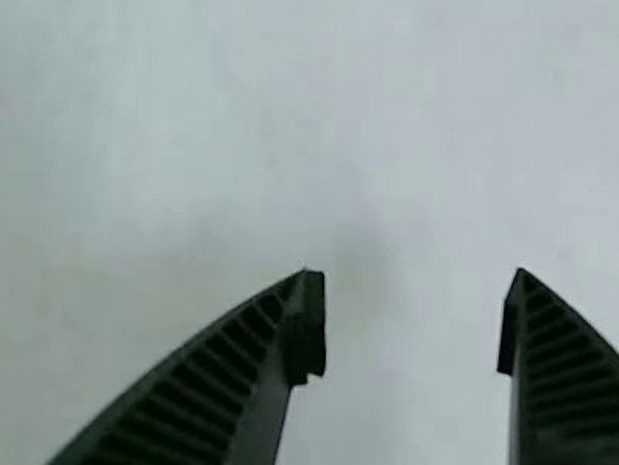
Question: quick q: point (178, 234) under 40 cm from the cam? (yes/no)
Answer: yes

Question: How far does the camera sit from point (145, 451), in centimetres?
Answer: 9.0 cm

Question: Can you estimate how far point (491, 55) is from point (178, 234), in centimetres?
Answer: 9.0 cm

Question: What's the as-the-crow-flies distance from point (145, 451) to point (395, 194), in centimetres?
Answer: 9.5 cm

